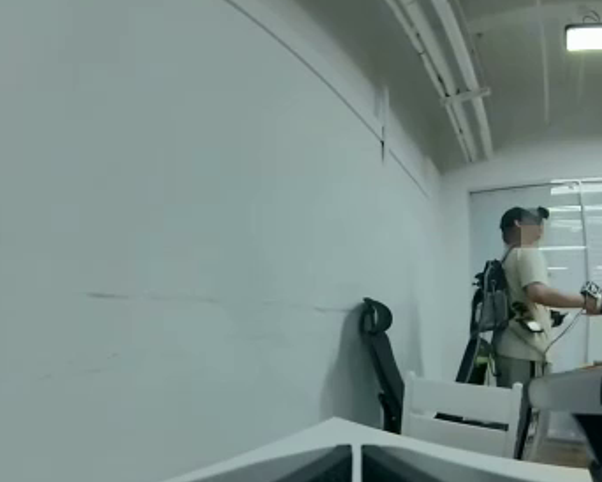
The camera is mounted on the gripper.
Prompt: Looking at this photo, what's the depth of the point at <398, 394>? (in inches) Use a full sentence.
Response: The depth of the point at <398, 394> is 37.7 in.

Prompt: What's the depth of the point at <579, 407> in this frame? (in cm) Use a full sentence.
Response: Relative to the camera, the point at <579, 407> sits at a depth of 8.7 cm.

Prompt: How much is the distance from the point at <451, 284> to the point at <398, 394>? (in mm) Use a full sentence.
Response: distance from the point at <451, 284> to the point at <398, 394> is roughly 1717 mm

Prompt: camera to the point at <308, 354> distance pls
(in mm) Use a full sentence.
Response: The point at <308, 354> lies at roughly 948 mm from the camera.

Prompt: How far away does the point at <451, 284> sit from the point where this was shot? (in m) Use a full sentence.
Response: The point at <451, 284> sits 2.292 m from the camera.

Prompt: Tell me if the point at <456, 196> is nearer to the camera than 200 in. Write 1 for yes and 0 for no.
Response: 1

